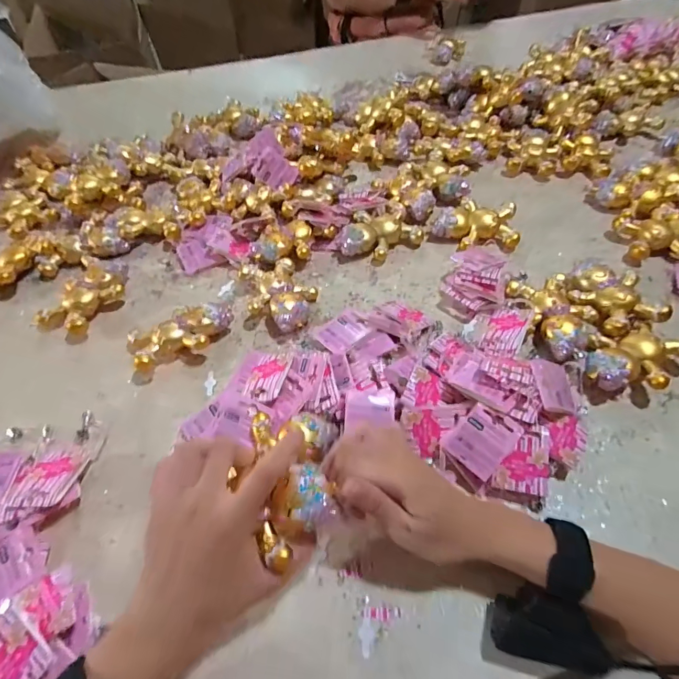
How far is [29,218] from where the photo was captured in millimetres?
592

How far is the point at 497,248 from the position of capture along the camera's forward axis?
531 millimetres

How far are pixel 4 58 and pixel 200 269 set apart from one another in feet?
1.715

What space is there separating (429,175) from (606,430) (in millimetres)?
419

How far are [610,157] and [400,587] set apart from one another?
2.253ft

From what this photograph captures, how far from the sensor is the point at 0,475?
37.3cm

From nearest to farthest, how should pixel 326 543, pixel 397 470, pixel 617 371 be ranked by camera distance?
1. pixel 397 470
2. pixel 326 543
3. pixel 617 371

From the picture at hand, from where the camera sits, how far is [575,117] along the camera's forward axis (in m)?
0.660

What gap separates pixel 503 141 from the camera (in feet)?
2.222

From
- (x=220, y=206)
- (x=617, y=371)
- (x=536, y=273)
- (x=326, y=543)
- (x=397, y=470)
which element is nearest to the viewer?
(x=397, y=470)

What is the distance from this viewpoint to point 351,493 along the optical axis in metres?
0.277

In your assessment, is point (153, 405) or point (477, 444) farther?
point (153, 405)

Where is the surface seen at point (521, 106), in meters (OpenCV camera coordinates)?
(0.312, -0.401, 0.710)

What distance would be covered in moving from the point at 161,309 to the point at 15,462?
0.211 m

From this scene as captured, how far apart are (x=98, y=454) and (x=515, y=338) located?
16.92 inches

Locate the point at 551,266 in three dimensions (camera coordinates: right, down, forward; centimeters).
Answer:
(27.1, -9.3, 52.8)

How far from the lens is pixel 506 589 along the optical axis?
0.308 m

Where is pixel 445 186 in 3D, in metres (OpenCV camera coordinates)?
(0.151, -0.219, 0.592)

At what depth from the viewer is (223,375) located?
1.461ft

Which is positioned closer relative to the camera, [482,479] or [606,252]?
[482,479]

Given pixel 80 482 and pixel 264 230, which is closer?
pixel 80 482

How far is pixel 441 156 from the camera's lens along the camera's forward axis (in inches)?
25.62

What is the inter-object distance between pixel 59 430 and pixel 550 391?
0.468 m
